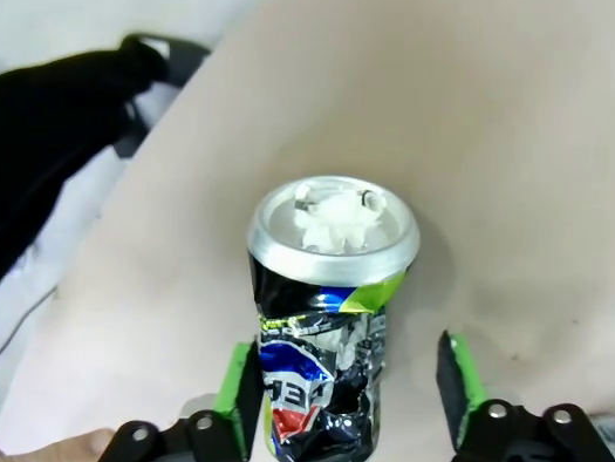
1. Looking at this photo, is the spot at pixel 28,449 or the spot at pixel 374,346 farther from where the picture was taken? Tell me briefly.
It's the spot at pixel 28,449.
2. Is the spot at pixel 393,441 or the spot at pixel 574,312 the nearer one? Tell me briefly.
The spot at pixel 574,312 is closer.
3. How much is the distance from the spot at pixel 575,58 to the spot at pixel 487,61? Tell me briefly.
Straight line: 3.2 cm.
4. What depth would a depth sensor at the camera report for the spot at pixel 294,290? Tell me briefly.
Around 11.2 cm.
